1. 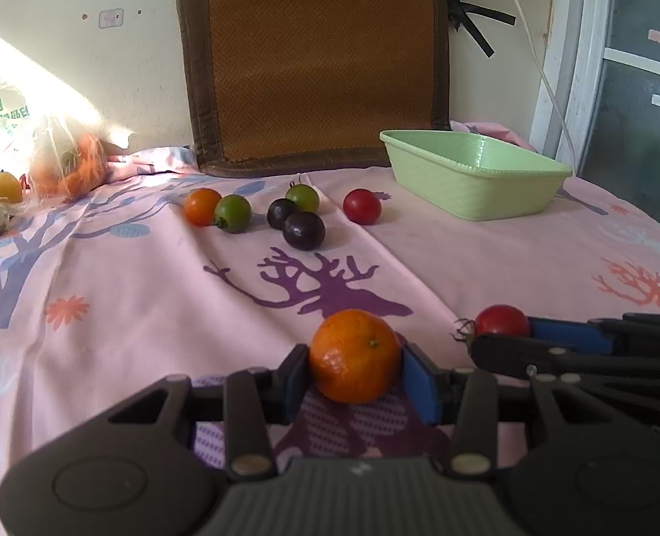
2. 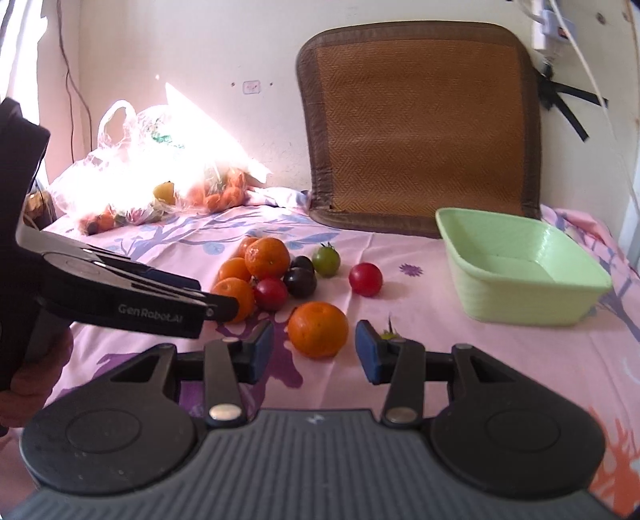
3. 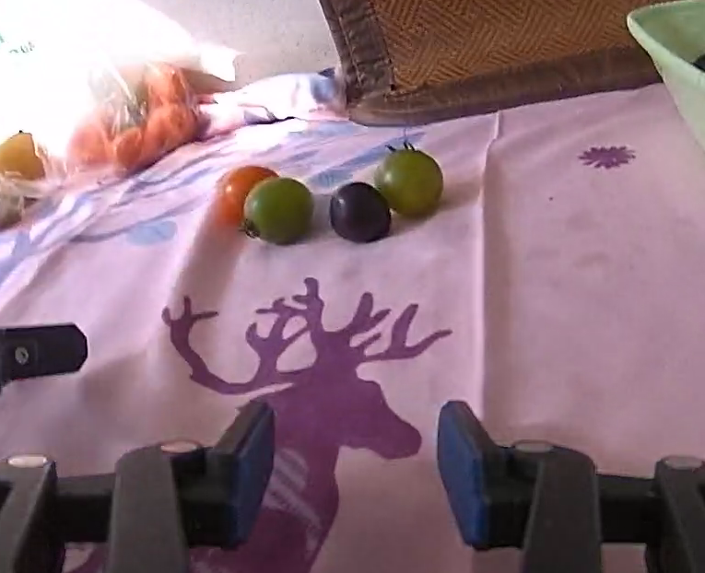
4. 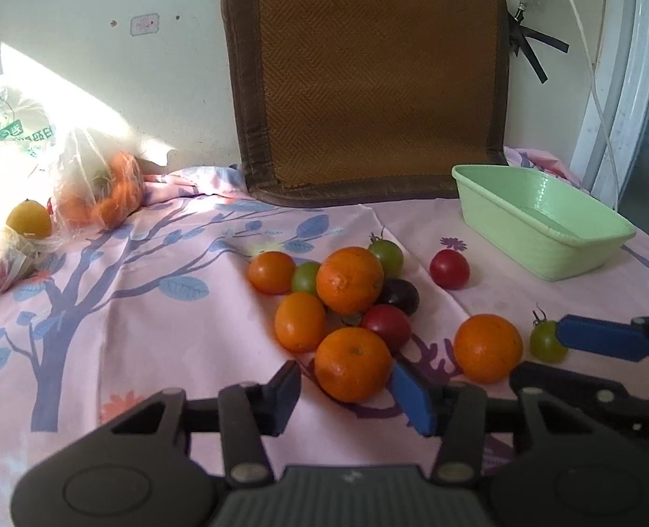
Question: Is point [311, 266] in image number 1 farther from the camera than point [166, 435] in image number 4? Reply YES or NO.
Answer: YES

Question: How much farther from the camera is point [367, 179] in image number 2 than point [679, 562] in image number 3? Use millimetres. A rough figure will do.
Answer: 406 millimeters

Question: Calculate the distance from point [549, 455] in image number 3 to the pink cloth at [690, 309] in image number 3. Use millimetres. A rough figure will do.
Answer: ~119 millimeters

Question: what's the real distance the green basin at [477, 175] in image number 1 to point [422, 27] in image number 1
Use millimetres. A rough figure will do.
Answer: ~336 millimeters

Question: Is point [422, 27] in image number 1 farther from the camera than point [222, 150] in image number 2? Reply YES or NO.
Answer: NO

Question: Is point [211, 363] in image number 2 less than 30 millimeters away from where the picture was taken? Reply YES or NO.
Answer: NO

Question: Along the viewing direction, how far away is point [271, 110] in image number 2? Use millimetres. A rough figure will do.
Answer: ~476 millimeters

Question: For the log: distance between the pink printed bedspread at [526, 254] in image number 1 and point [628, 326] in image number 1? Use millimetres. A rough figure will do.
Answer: ~144 millimeters

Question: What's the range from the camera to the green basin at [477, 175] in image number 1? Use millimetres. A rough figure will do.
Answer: ~277 millimeters

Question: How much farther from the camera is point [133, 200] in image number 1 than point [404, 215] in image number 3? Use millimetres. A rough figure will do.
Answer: 59 millimeters

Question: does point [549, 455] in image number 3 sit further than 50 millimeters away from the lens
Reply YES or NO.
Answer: YES

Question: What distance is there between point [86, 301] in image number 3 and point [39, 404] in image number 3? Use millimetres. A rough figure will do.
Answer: ~76 millimeters

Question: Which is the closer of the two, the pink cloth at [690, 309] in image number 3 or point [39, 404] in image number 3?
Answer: the pink cloth at [690, 309] in image number 3

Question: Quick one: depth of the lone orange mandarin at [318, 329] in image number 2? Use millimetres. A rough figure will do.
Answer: ~190 millimeters

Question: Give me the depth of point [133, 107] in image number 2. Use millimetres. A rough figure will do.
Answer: ~539 millimeters

